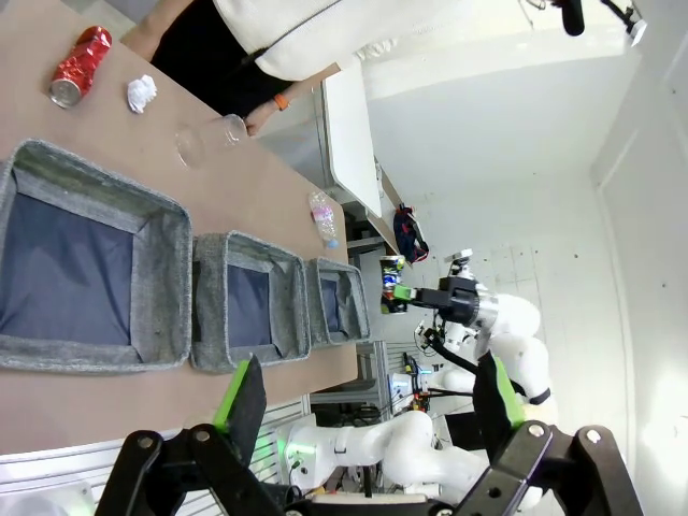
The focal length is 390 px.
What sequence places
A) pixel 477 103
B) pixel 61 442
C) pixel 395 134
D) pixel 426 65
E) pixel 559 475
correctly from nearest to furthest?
pixel 559 475 → pixel 61 442 → pixel 426 65 → pixel 477 103 → pixel 395 134

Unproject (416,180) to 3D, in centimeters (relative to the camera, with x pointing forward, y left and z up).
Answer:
(325.9, -58.1, 70.6)

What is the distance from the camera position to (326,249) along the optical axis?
46.19 inches

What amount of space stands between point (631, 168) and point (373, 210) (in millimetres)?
2133

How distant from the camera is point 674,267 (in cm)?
192.0

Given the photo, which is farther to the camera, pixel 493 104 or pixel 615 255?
pixel 615 255

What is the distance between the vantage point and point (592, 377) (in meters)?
2.87

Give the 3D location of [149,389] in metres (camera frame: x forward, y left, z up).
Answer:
(0.490, 0.285, -0.182)

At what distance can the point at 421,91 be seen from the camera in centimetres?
216.3

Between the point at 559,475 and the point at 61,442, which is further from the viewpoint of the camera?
the point at 61,442

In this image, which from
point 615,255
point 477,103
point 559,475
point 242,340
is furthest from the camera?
point 615,255

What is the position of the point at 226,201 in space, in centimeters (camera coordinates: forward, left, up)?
(74.5, 24.3, 12.1)

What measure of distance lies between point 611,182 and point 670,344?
1461 mm

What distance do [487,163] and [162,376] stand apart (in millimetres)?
3043

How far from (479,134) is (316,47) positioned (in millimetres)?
2209

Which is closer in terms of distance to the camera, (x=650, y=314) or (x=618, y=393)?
(x=650, y=314)

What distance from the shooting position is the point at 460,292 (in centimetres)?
74.0

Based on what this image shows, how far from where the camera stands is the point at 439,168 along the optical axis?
308.4 cm

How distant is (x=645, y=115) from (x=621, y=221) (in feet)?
3.44

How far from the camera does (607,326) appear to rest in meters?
2.89

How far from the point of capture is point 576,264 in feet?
10.10

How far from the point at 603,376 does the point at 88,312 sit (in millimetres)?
3663

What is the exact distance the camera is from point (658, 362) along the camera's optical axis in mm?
2196
